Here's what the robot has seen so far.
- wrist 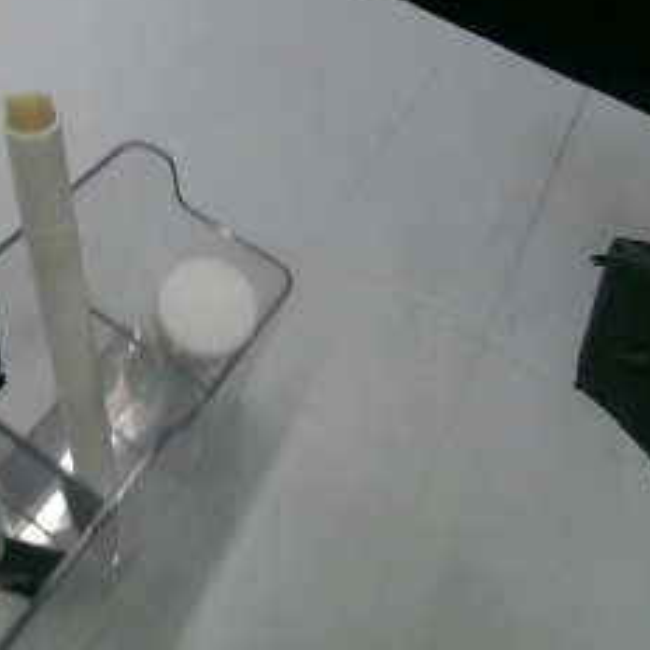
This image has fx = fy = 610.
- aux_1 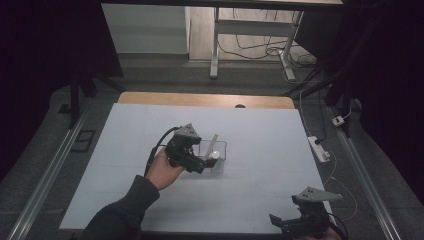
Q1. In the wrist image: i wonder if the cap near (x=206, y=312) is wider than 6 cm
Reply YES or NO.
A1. NO

